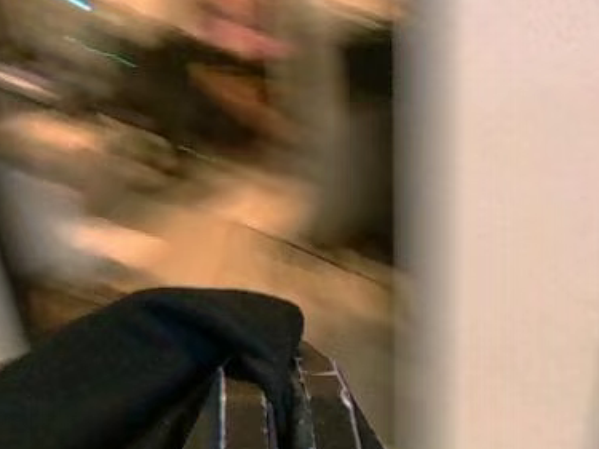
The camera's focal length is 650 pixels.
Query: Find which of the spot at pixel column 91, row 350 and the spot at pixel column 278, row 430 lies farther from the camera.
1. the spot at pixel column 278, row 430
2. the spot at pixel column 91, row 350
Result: 2.
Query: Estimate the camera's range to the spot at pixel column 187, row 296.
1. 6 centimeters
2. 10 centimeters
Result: 2.
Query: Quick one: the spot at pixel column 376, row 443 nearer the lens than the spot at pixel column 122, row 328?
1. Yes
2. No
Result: 1.
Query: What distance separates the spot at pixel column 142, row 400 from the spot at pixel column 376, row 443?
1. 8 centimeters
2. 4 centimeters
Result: 2.
